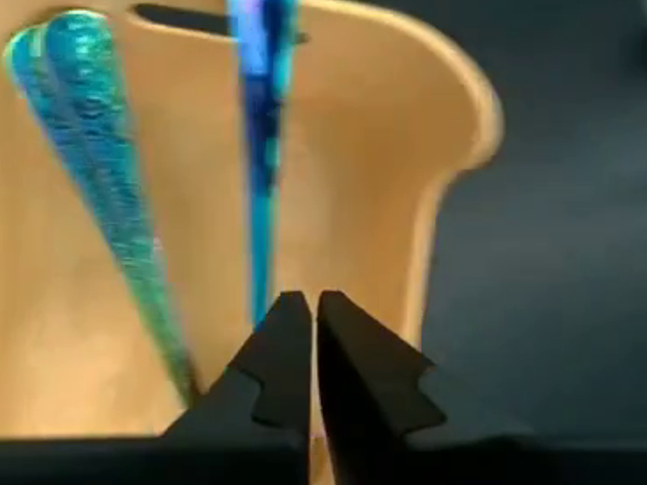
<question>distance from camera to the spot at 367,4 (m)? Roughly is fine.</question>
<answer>0.22 m.</answer>
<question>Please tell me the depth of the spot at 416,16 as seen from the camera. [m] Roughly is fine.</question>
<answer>0.22 m.</answer>
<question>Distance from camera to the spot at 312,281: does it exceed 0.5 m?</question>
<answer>Nope.</answer>
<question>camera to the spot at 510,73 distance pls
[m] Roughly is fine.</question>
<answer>0.23 m.</answer>
